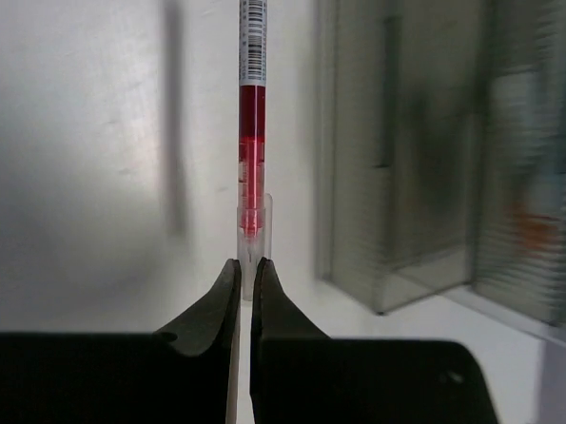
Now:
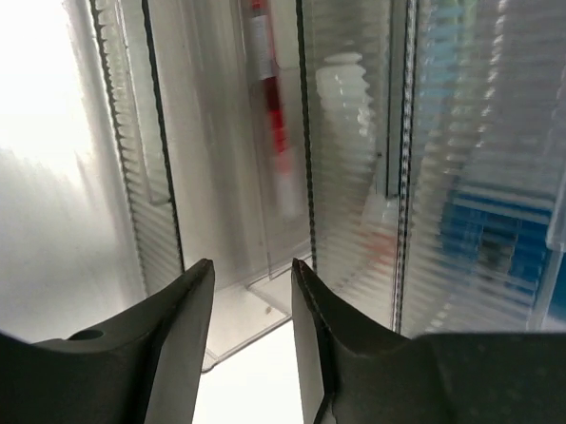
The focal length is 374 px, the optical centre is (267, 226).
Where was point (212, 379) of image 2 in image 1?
hidden
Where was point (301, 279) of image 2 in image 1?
on the gripper
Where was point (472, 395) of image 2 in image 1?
on the gripper
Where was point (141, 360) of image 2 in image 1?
on the gripper
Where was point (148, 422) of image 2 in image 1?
on the gripper
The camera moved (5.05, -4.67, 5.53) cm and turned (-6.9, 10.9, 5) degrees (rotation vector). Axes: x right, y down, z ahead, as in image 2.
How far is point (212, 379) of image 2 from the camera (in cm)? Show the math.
In image 1: hidden, so can't triangulate
Depth by eye ≈ 25.5 cm
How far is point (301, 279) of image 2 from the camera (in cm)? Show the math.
In image 1: it moves with the camera, so can't triangulate
Depth by eye ≈ 12.0 cm
